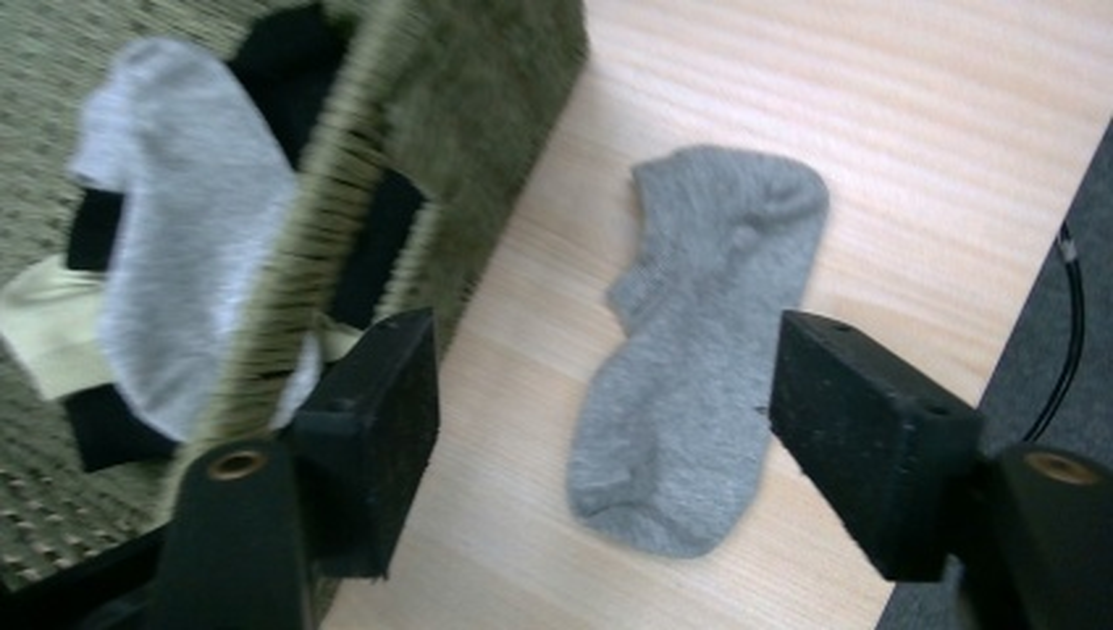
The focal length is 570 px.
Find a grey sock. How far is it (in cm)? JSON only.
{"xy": [670, 444], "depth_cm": 21.0}
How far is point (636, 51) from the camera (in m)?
0.22
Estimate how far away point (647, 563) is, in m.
0.21
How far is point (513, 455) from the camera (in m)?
0.22
